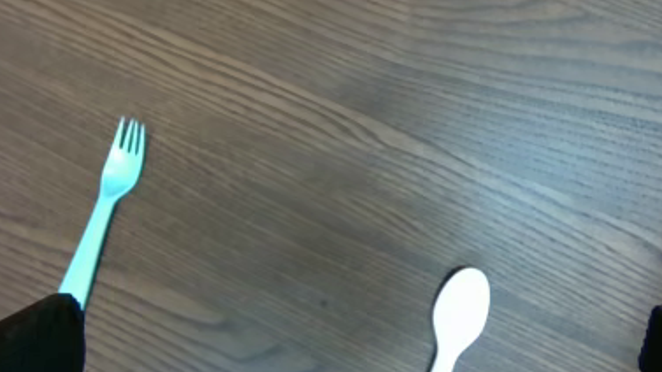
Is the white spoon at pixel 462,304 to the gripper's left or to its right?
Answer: right
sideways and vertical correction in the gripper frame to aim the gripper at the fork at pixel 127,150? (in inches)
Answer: left by 7, down by 5
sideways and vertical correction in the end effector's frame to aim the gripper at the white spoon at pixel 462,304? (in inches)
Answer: right by 2, down by 8
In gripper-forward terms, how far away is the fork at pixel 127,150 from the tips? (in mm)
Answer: 270
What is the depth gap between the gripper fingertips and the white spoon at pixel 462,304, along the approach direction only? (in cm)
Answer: 20
